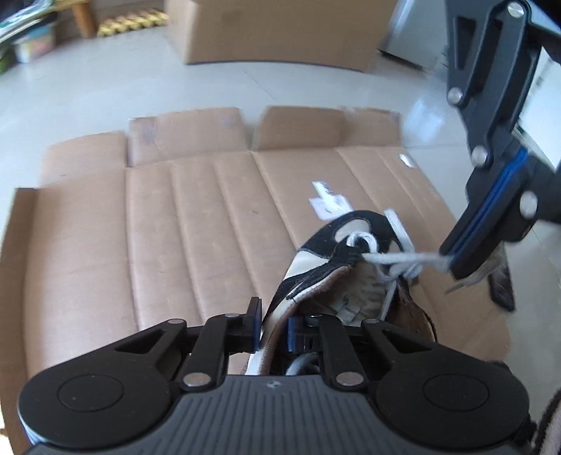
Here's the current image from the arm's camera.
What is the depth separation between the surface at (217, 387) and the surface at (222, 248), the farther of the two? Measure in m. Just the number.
0.179

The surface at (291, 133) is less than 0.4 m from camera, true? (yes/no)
Yes.

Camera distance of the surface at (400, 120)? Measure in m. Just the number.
0.383

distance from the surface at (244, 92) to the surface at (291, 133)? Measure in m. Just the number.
0.181

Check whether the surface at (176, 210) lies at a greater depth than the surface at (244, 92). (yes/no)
No.

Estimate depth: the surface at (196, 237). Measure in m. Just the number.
0.234

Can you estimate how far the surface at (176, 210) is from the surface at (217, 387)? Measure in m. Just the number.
0.217

